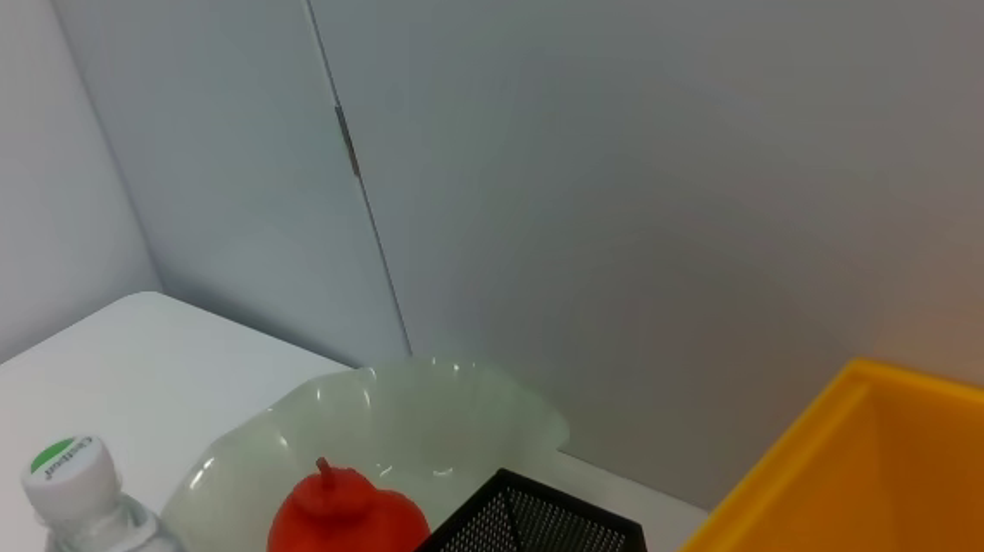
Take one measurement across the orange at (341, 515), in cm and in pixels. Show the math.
Real size: about 7.7 cm
Edges: (275, 515), (425, 515)
Apparent size = 425 - 275 = 150 px
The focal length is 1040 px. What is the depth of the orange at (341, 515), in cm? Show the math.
Distance from the camera = focal length * real size / apparent size = 1040 * 7.7 / 150 = 53.4 cm
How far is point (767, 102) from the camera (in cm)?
41.4
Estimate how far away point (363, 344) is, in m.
0.742
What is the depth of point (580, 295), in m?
0.541
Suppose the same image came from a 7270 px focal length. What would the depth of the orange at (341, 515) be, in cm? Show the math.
Distance from the camera = focal length * real size / apparent size = 7270 * 7.7 / 150 = 373.2 cm
